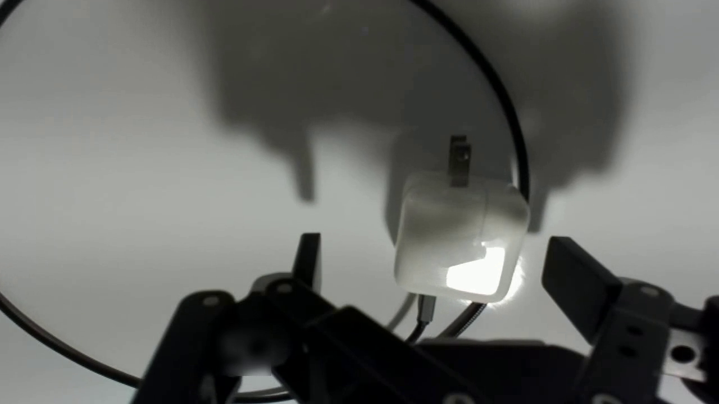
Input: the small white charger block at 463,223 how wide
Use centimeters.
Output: 4.5 centimeters
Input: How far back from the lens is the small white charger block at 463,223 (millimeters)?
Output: 150 millimeters
